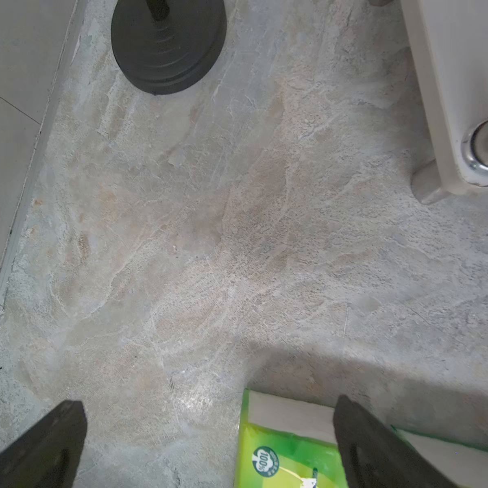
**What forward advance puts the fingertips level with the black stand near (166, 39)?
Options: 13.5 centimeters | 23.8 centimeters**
23.8 centimeters

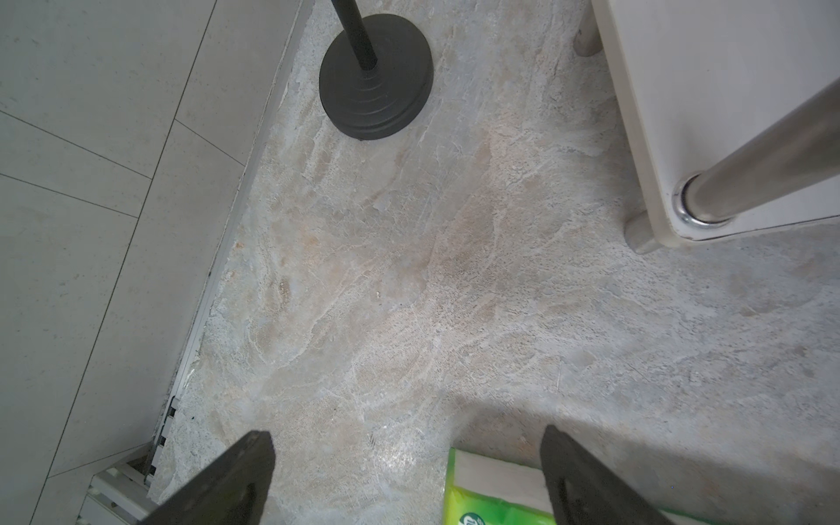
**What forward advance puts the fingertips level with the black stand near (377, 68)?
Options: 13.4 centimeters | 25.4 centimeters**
25.4 centimeters

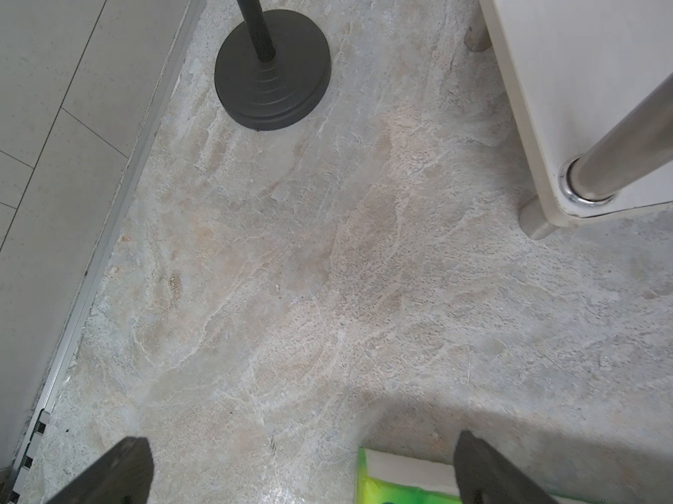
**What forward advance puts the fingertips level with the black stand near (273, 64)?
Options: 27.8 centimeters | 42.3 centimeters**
27.8 centimeters

